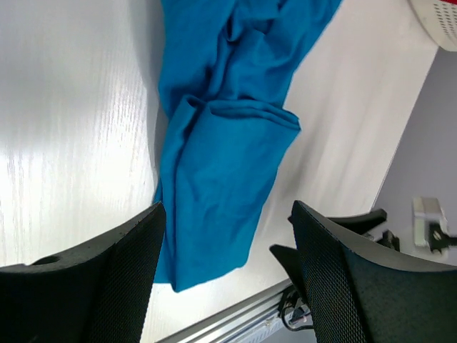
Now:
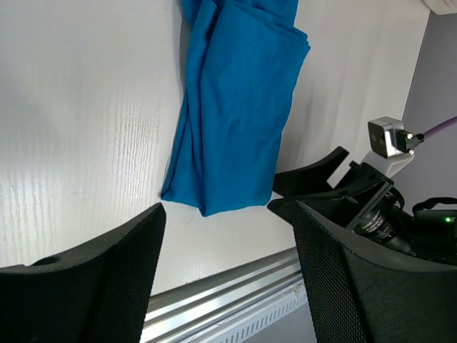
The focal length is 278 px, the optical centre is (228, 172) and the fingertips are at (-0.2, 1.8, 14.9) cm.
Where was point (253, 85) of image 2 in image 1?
[234, 171]
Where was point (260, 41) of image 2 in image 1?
[245, 132]
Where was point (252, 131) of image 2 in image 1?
[230, 211]
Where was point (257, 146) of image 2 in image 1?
[235, 225]
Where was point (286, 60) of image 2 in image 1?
[273, 145]
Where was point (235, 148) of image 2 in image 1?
[211, 230]
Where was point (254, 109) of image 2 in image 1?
[234, 191]
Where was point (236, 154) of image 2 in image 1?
[212, 235]
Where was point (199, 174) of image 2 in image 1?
[171, 255]
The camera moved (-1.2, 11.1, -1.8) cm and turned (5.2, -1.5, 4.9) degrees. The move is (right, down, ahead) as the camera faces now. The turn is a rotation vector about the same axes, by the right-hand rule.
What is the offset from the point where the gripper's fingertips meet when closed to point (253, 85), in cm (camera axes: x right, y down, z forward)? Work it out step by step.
Same point in image 1: (234, 171)
Lens distortion: small
Corrected for the turn = (234, 171) rotated by (-5.2, 1.5, -4.9) degrees = (242, 195)
Parallax in y = 195 - 85 = 110 px
Pixels from centre = 195 - 172 = 23 px
Depth = (focal length * move down - pixels from centre * move ahead) / parallax = (278 * 11.1 - 23 * (-1.8)) / 110 = (3085.8 - (-41.4)) / 110 = 3127.2 / 110 = 28.4 cm
Right of the camera = (x - centre x) * depth / focal length = (253 - 228) * 28.4 / 278 = 2.6 cm
Down from the camera = (y - centre y) * depth / focal length = (85 - 172) * 28.4 / 278 = -8.9 cm
From the fingertips = (right, down, depth) - fingertips = (2.6, -8.9, 28.4) - (-0.2, 1.8, 14.9) = (2.8, -10.7, 13.5) cm
Between the fingers? no
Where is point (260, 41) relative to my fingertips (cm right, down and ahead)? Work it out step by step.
Same point in image 1: (245, 132)
Lens distortion: small
Corrected for the turn = (245, 132) rotated by (-5.2, 1.5, -4.9) degrees = (250, 156)
Parallax in y = 156 - 41 = 115 px
Pixels from centre = 156 - 172 = -16 px
Depth = (focal length * move down - pixels from centre * move ahead) / parallax = (278 * 11.1 - (-16) * (-1.8)) / 115 = (3085.8 - 28.8) / 115 = 3057 / 115 = 26.6 cm
Right of the camera ≈ 3.1 cm
Down from the camera ≈ -12.7 cm
From the fingertips = (right, down, depth) - fingertips = (3.1, -12.7, 26.6) - (-0.2, 1.8, 14.9) = (3.3, -14.5, 11.7) cm
Between the fingers? no
